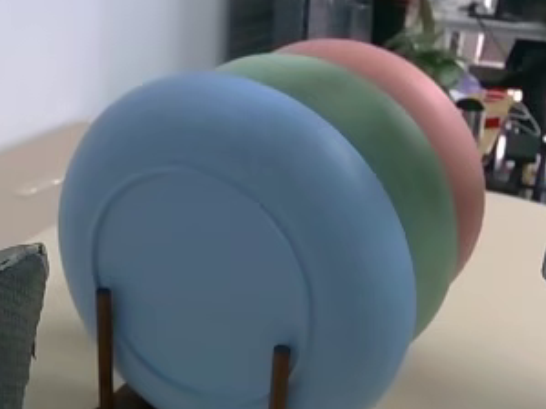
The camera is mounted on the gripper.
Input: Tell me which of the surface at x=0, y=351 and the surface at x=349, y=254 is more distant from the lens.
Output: surface at x=349, y=254
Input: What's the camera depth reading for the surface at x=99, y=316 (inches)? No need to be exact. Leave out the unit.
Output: 14
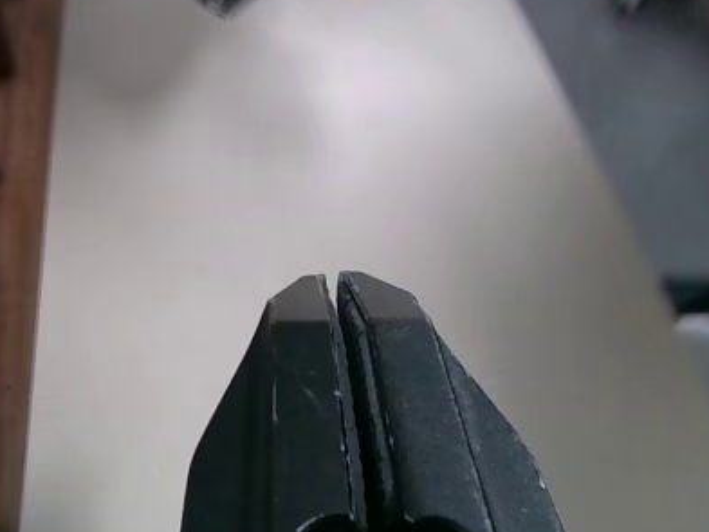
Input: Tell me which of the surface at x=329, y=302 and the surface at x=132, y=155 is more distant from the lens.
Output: surface at x=132, y=155
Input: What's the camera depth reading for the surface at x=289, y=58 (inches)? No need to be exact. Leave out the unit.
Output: 9
